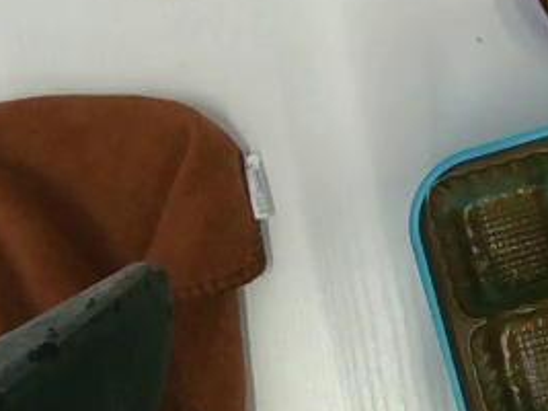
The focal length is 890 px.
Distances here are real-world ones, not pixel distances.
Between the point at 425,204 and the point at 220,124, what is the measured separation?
0.104 meters

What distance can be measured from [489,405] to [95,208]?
0.524 feet

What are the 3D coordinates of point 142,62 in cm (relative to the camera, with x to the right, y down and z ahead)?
(-4.7, -5.3, 34.0)

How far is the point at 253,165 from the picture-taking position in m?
0.321

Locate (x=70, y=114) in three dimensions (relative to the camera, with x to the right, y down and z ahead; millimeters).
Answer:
(-71, -33, 336)

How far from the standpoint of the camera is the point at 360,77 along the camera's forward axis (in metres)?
0.314

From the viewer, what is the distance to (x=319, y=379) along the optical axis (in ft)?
1.021

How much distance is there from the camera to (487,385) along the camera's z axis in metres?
0.261

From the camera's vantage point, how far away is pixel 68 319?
12.0 cm

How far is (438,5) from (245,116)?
80 mm

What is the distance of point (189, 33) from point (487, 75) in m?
0.111

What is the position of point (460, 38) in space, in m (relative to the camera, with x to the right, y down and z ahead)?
(0.066, -0.059, 0.303)

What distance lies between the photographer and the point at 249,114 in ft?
1.068

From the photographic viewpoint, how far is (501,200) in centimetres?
28.2

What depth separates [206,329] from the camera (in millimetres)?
313

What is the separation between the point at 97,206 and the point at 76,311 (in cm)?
21.5

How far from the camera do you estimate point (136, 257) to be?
0.329 meters

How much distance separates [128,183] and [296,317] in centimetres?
7.7
